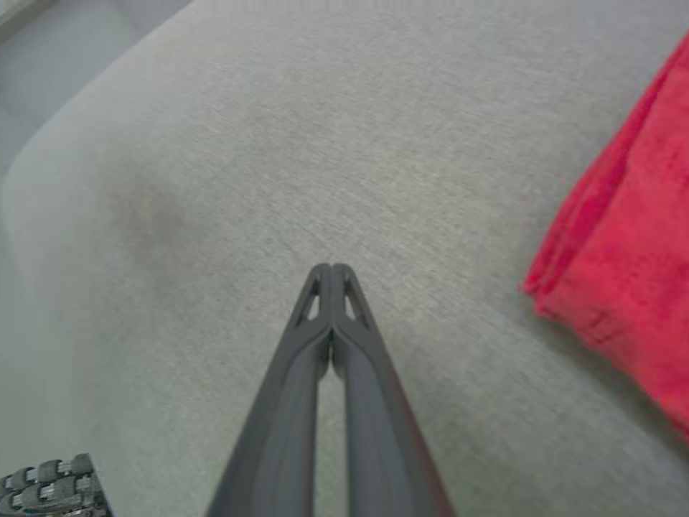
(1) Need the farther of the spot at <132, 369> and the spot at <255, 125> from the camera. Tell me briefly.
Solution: I think the spot at <255, 125>.
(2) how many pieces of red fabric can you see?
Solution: just one
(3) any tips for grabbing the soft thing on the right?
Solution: pinch it gently by the nearest corner and lift slowly so the folds don't come apart.
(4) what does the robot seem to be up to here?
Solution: probably folding or picking up a cloth
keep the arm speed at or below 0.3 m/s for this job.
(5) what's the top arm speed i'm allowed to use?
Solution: the arm speed limit is 0.3 m/s.
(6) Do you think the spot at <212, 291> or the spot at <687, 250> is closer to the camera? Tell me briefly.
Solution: Should be the spot at <687, 250>.
